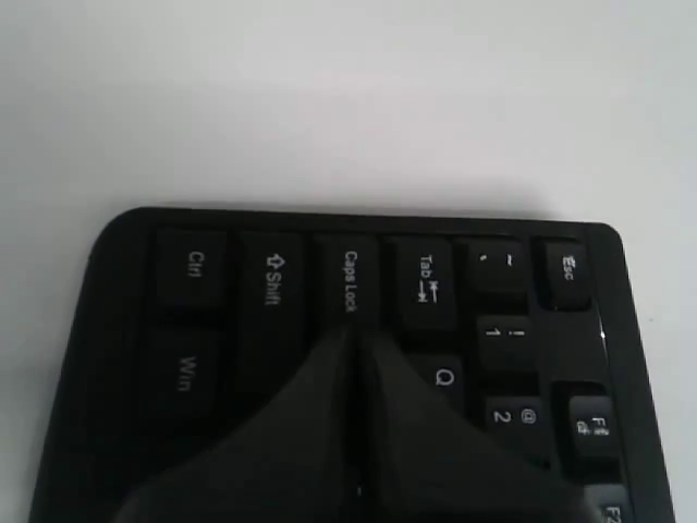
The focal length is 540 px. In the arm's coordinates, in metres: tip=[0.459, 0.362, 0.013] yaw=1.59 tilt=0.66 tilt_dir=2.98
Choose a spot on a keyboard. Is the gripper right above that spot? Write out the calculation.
Keyboard: at (204, 307)
Spot straight below the gripper: (339, 391)
Offset right in the picture ≈ -0.035 m
Offset up in the picture ≈ 0.019 m
Picture right, in the arm's axes = (cos(yaw), sin(yaw)) = (cos(1.59), sin(1.59)) = (-0.019, 1.000)
Picture up, in the arm's axes = (-sin(yaw), cos(yaw)) = (-1.000, -0.019)
Move = offset right × picture right + offset up × picture up = -0.035 × (-0.019, 1.000) + 0.019 × (-1.000, -0.019) = (-0.018, -0.035) m
Target = tip + move = (0.459, 0.362) + (-0.018, -0.035) = (0.441, 0.327) m
Length of the move = √((-0.018)² + (-0.035)²) = 0.039 m
Lined up (within 0.02 m)? 0.039 ≥ 0.02, so no
